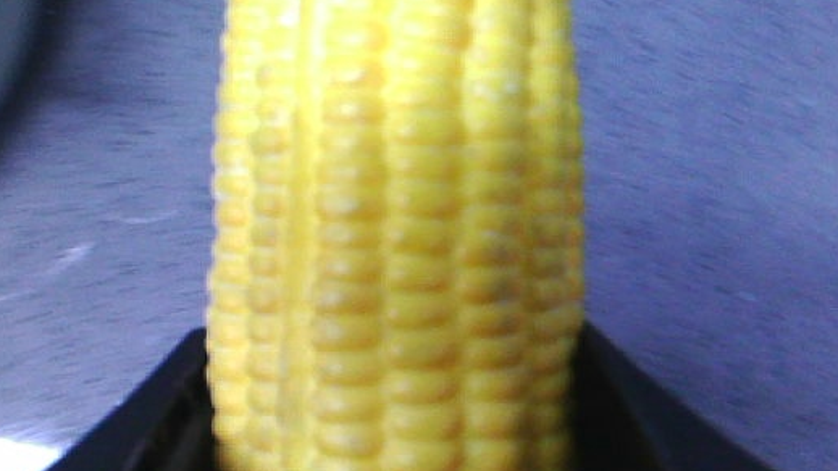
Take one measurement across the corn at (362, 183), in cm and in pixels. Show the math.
Real span ≈ 4.4 cm
Edges: (213, 183), (580, 183)
Span in pixels = 580 − 213 = 367 px
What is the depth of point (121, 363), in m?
0.314
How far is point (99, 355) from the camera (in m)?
0.315
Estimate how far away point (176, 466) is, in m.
0.078
